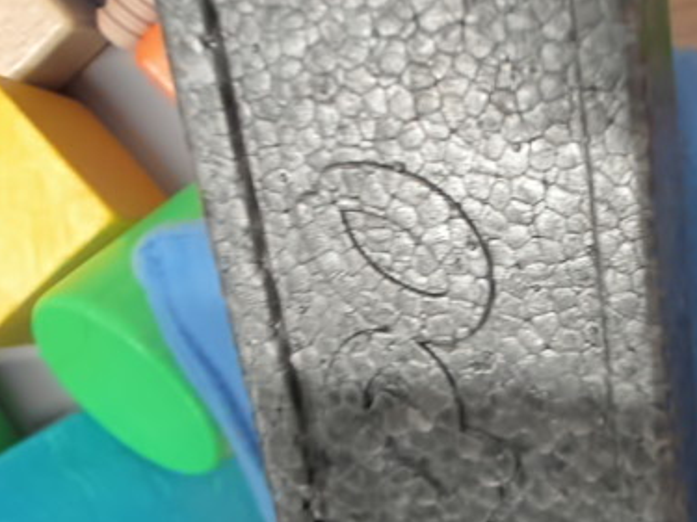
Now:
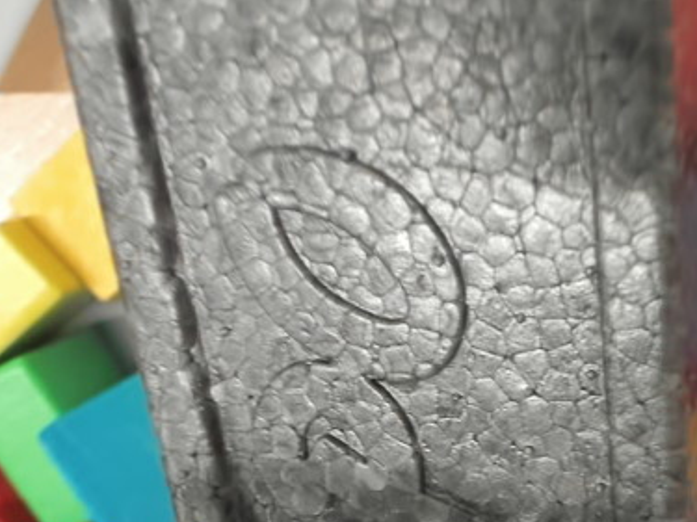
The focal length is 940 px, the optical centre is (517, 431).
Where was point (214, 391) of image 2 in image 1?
moved
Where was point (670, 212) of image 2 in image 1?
moved
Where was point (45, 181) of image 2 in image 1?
out of view
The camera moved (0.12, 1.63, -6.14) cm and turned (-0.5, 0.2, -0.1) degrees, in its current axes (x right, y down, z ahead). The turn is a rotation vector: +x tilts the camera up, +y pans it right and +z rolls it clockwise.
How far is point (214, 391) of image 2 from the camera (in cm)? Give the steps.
Same point in image 1: it moved, so can't triangulate
Depth ≈ 10.5 cm
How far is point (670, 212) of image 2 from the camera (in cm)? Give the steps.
Same point in image 1: it moved, so can't triangulate
Depth ≈ 8.9 cm
